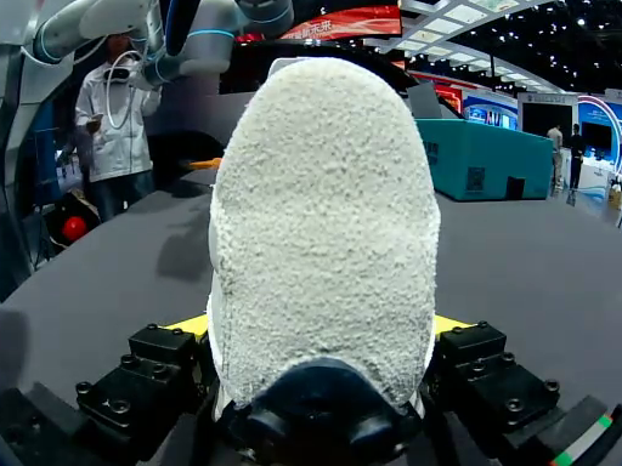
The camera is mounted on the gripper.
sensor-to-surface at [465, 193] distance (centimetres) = 38
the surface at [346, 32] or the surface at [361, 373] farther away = surface at [346, 32]
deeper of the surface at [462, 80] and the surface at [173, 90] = surface at [462, 80]
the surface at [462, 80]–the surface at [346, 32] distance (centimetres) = 343
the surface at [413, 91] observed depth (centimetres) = 80
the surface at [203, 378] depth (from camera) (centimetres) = 8
